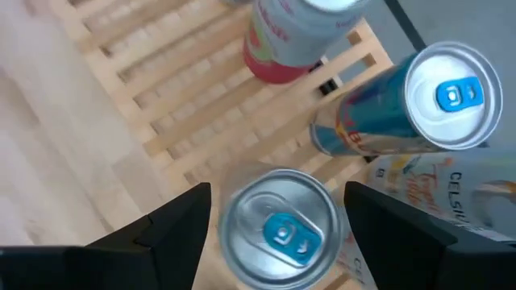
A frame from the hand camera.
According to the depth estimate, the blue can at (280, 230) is 10.2 cm from the camera.
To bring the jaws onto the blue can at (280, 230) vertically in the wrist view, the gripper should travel 1.2 cm down.
